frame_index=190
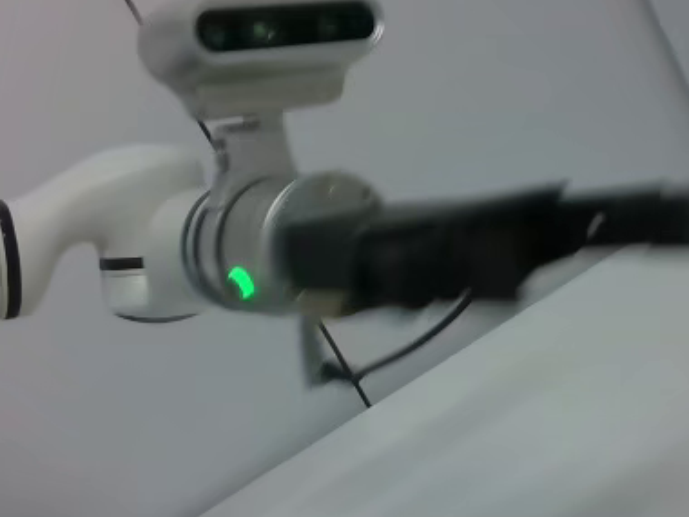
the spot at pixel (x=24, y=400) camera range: 0.81m
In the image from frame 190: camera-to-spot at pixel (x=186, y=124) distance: 0.82m
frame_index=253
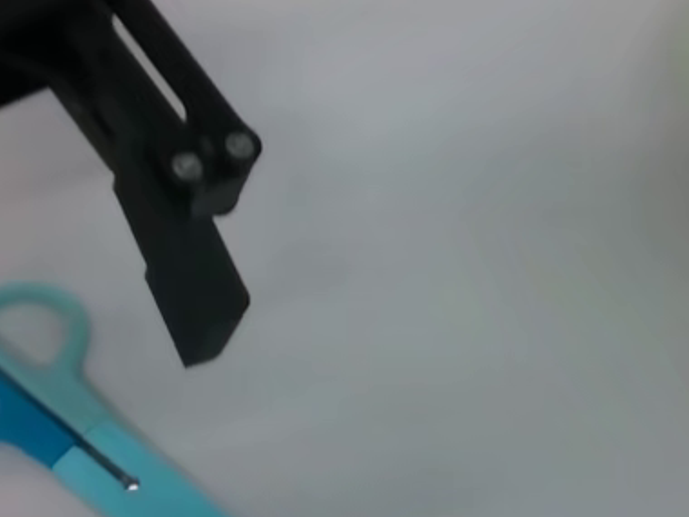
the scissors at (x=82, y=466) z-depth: 0.26m
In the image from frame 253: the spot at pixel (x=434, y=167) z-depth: 0.31m
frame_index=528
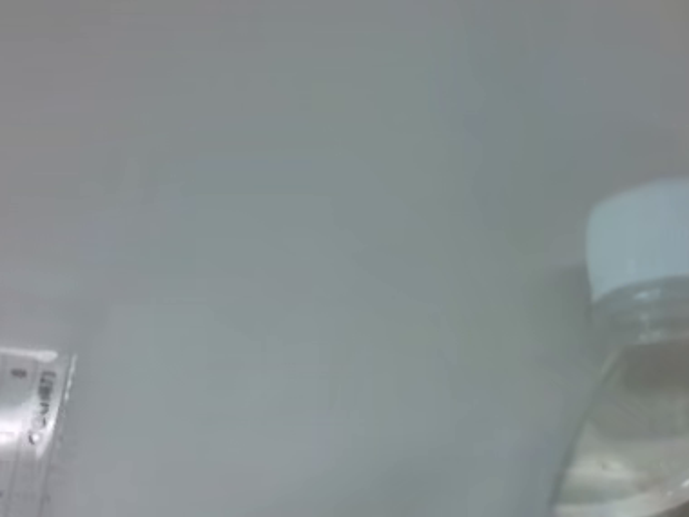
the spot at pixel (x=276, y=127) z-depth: 0.22m
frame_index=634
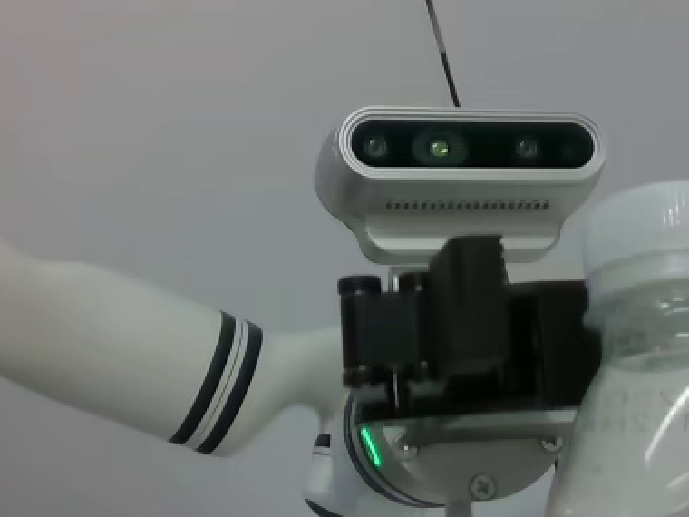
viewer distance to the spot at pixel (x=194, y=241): 0.74m
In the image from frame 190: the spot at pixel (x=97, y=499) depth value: 0.83m
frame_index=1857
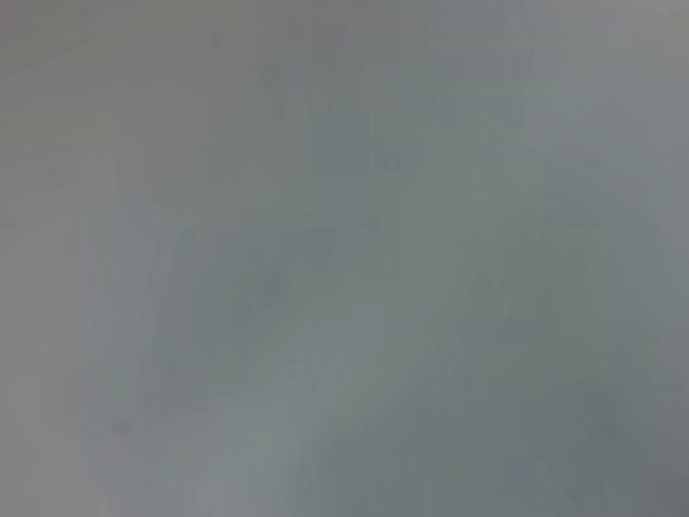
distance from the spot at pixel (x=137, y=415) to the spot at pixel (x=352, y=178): 0.06m
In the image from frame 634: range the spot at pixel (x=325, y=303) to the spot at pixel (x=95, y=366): 0.34m
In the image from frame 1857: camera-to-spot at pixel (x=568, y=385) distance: 0.18m
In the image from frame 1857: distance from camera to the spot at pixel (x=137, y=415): 0.19m
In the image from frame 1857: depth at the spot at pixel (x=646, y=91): 0.18m
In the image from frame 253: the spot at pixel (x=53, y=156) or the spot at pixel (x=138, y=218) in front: the spot at pixel (x=138, y=218)
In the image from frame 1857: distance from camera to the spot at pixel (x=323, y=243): 0.19m
